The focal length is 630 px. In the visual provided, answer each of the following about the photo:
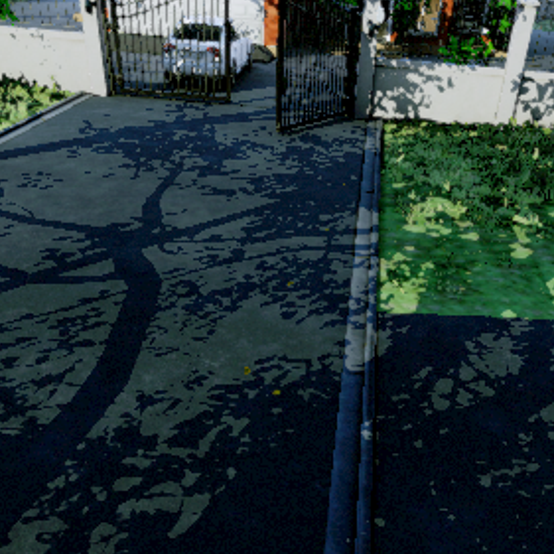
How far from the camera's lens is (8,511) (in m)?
4.30

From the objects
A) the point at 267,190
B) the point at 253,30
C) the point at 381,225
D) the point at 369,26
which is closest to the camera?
the point at 381,225

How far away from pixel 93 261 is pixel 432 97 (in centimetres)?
1032

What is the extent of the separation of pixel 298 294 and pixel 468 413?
2.72 m

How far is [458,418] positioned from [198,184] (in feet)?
22.3

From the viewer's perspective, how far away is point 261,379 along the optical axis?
5859mm

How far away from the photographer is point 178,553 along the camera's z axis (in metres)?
3.97

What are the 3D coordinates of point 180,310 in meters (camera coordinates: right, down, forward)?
(-1.03, 0.42, 7.02)

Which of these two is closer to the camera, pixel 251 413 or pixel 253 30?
pixel 251 413

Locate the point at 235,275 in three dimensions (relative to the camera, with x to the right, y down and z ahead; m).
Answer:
(-0.48, 0.04, 7.89)

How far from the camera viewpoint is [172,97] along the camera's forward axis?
54.8ft

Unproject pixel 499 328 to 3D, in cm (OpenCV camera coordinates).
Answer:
(243, 58, 673)

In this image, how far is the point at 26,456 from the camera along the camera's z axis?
482cm

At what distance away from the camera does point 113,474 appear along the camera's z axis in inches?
183

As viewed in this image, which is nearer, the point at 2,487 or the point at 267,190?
the point at 2,487

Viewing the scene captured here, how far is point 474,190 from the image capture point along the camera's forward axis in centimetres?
1108

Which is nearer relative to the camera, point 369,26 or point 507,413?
point 507,413

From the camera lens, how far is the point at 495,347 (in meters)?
6.36

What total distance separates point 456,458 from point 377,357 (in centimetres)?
163

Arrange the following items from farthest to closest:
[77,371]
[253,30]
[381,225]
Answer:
[253,30]
[381,225]
[77,371]

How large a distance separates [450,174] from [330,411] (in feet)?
24.1

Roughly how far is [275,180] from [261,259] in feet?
10.7

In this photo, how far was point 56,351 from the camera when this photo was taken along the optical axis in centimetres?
619
